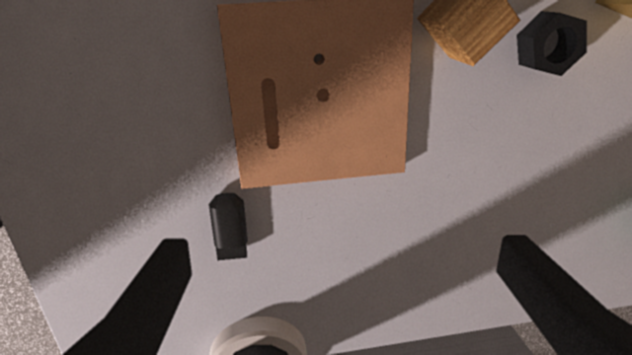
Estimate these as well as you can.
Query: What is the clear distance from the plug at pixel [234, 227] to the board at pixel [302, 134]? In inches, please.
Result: 0.3 inches.
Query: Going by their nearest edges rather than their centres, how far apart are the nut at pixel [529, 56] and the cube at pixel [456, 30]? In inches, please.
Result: 1.0 inches.
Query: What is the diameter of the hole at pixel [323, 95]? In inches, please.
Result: 0.4 inches.
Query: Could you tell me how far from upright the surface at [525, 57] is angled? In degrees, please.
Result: 0 degrees.
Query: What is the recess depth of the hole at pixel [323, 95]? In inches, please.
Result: 0.2 inches.
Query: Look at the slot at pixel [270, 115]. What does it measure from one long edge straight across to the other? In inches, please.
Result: 0.4 inches.
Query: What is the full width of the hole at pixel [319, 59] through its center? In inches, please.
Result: 0.3 inches.
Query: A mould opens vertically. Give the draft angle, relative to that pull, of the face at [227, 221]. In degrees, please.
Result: 90 degrees.
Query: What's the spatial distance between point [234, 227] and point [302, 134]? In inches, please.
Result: 3.5 inches.
